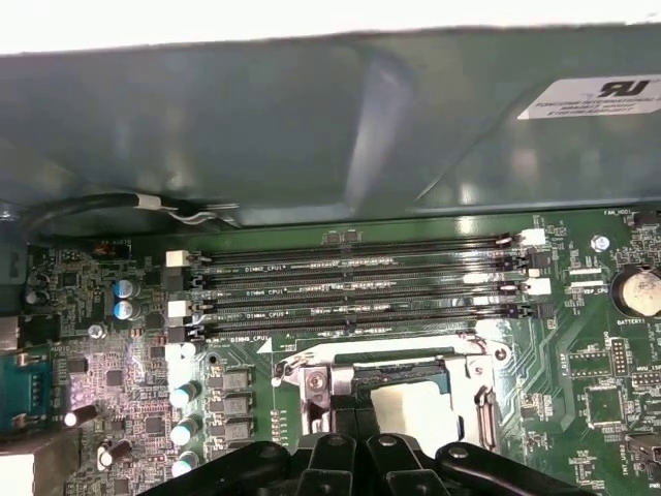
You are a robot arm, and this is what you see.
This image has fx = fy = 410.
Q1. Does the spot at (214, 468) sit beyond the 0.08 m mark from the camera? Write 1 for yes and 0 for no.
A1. 1

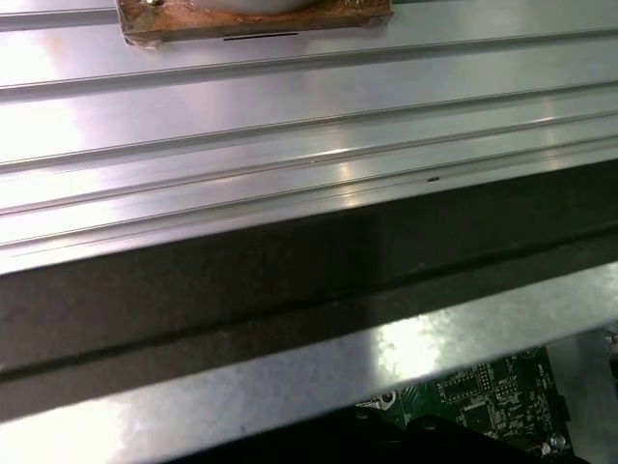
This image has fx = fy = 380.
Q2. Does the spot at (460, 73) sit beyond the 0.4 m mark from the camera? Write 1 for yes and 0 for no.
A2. 0

